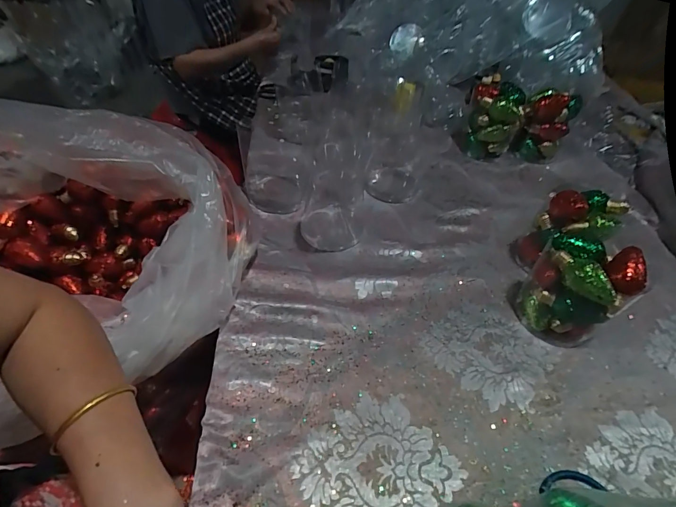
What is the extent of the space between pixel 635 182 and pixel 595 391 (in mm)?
582

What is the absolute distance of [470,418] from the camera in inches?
20.20

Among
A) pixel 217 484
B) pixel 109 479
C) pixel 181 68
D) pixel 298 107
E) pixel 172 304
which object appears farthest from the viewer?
pixel 181 68

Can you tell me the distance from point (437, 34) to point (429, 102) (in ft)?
0.674

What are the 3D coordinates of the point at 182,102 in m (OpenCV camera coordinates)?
(-0.564, -0.549, 1.334)

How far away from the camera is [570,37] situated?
995 mm

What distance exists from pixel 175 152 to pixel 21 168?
30.9 cm

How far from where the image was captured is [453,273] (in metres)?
0.676

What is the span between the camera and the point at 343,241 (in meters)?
0.704

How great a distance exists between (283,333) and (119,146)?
39.8 cm

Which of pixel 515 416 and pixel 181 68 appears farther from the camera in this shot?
pixel 181 68

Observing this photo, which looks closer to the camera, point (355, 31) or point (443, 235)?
point (443, 235)

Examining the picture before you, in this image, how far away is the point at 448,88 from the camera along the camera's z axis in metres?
1.080

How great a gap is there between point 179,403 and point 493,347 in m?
0.528

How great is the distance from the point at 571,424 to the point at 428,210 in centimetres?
44.7

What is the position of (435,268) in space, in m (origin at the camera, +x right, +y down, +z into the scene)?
(0.181, 0.028, 0.681)

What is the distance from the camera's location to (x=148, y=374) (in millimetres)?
500

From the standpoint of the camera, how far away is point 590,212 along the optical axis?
1.926 ft

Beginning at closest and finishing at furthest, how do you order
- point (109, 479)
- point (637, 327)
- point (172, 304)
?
point (109, 479)
point (172, 304)
point (637, 327)

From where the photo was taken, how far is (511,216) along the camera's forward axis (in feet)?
2.476

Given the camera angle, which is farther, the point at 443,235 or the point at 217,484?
the point at 443,235

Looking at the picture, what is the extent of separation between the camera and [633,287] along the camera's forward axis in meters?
0.509

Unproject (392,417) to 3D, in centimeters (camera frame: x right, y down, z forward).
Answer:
(7.6, 22.6, 50.7)
